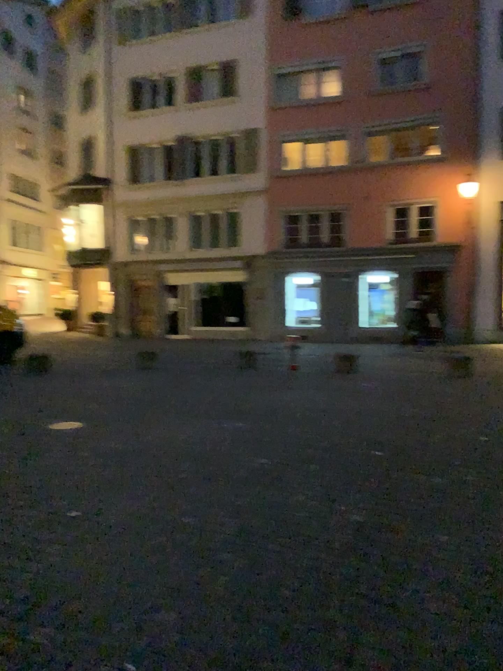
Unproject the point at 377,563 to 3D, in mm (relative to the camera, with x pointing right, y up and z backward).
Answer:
(626, -1161, -2738)

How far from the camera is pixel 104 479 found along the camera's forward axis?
4031mm

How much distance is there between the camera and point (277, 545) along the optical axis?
2957 millimetres

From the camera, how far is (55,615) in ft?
7.63

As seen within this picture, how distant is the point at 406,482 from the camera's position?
386 cm

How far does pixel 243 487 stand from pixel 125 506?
0.81 meters

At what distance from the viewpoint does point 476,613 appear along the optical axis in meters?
2.27

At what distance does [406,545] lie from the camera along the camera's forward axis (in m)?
2.92

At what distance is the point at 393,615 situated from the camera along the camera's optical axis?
2.29 metres

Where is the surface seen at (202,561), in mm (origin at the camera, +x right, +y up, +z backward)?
(-245, -1169, -2789)

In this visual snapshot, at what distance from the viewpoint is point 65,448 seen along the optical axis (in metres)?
4.84

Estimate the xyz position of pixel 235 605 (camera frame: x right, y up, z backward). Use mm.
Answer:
(-63, -1194, -2391)

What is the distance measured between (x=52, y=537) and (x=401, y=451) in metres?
2.77

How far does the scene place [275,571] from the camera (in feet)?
8.80
